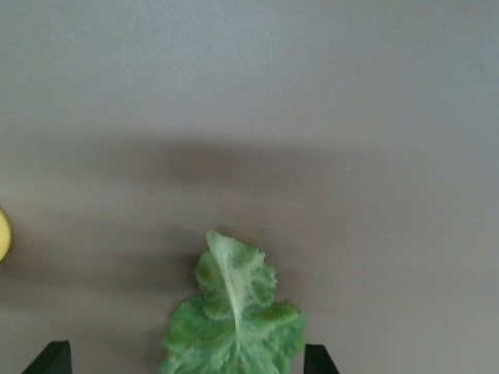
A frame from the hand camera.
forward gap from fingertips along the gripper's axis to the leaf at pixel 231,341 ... 14.4 cm.
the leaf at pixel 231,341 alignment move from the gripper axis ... Right: 2.3 cm; down: 6.2 cm.
